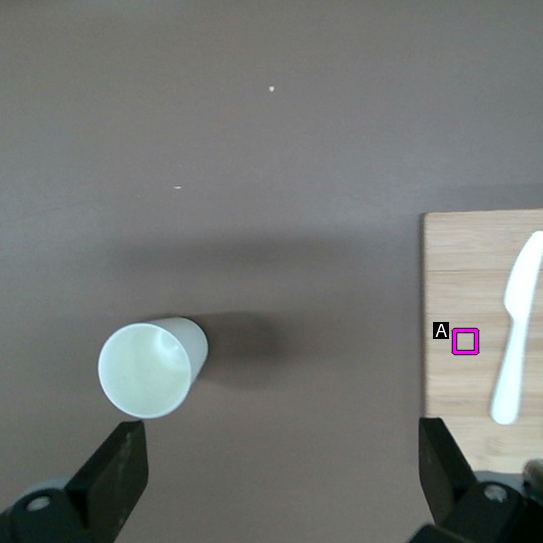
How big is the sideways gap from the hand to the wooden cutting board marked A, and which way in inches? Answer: 5.9 inches right
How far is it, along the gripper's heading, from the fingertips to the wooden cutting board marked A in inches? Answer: 9.5 inches
